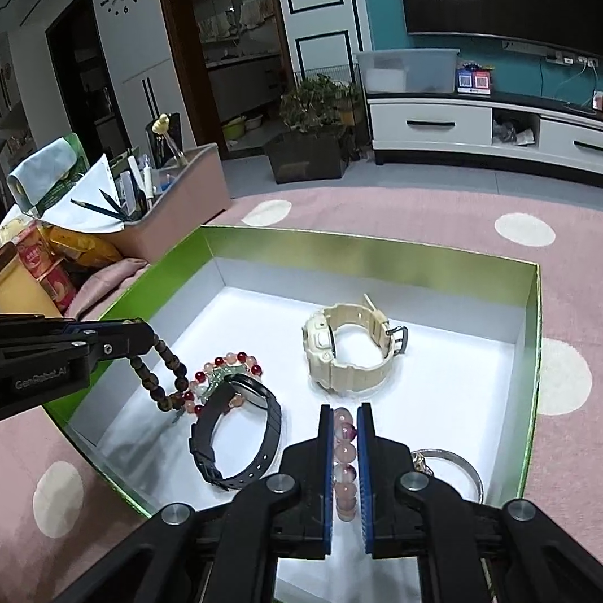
Of the green-rimmed box and the cream watch at x=335, y=376, the one farther from the camera is the green-rimmed box.
Edge to edge, the cream watch at x=335, y=376 spans 7 cm.
The estimated distance from the cream watch at x=335, y=376 to the black watch at x=244, y=386 is 6 cm.
